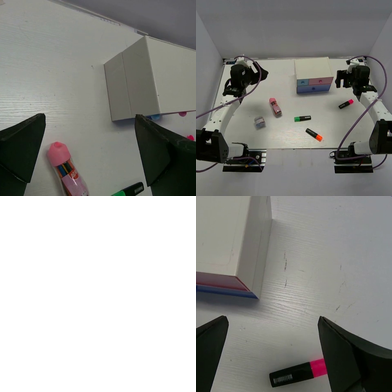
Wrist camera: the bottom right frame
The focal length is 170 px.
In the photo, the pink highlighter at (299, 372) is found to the right of the gripper.
